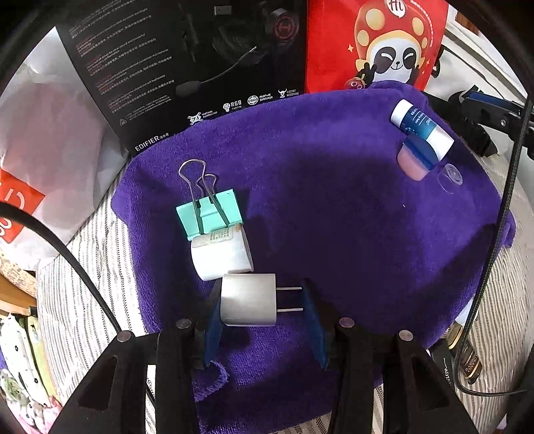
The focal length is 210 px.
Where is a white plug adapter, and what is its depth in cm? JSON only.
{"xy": [248, 300], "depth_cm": 9.9}
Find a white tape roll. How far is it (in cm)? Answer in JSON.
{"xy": [221, 257], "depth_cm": 10.9}
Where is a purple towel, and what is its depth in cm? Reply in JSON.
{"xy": [333, 200], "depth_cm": 14.7}
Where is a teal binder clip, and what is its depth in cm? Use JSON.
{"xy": [210, 214], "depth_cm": 13.3}
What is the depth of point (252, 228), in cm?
14.2
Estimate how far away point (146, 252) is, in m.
0.110
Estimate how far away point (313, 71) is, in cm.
16.4
